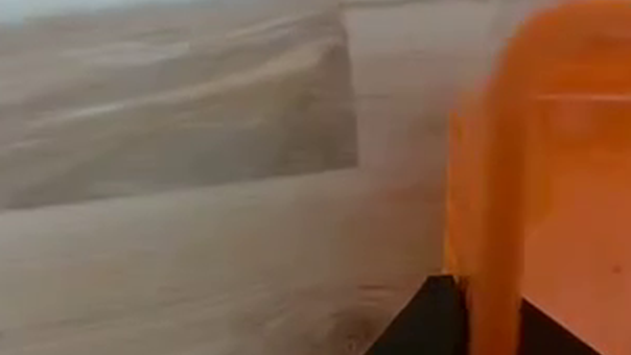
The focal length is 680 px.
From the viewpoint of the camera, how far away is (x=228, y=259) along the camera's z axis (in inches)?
5.58

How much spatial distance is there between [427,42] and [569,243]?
55 mm

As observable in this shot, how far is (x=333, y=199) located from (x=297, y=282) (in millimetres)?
19

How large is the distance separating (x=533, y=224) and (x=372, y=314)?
0.135ft

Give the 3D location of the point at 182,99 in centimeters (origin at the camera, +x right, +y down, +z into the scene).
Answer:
(-2.5, -1.5, 13.6)

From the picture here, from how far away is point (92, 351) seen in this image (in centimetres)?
14.1

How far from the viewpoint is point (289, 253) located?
5.63 inches

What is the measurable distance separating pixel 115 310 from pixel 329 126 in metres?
0.056

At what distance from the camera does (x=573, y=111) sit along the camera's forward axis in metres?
0.143

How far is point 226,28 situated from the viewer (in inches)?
5.34

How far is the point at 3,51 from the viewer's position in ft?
0.431

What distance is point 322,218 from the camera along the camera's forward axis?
0.143 metres

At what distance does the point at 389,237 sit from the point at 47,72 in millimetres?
74

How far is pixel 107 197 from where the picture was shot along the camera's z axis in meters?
0.137

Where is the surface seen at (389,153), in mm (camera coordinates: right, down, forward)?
(16, -5, 143)

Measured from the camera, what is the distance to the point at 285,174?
0.141 meters

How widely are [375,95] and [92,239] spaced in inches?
2.48

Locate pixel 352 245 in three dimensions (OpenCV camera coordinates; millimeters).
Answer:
(8, 15, 145)
